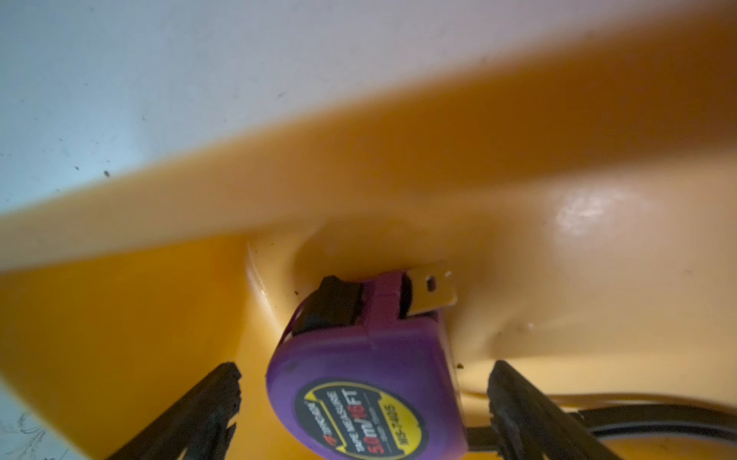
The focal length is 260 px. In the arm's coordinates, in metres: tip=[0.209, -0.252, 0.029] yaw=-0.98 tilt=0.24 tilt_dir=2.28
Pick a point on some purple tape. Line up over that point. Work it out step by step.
Purple tape: at (359, 414)
Spot straight below the gripper: (364, 373)
Offset right in the picture ≈ 0.002 m
Offset up in the picture ≈ 0.001 m
Picture right, in the arm's axes = (cos(yaw), sin(yaw)) = (cos(-0.98), sin(-0.98)) = (0.557, -0.830)
Picture up, in the arm's axes = (-sin(yaw), cos(yaw)) = (0.830, 0.557)
Move = offset right × picture right + offset up × picture up = 0.002 × (0.557, -0.830) + 0.001 × (0.830, 0.557) = (0.002, -0.001) m
New position = tip + move = (0.209, -0.252) + (0.002, -0.001) = (0.211, -0.253) m
Distance to move = √(0.002² + (-0.001)²) = 0.002 m
Lined up to begin with (within 0.02 m)? 0.002 < 0.02, so yes
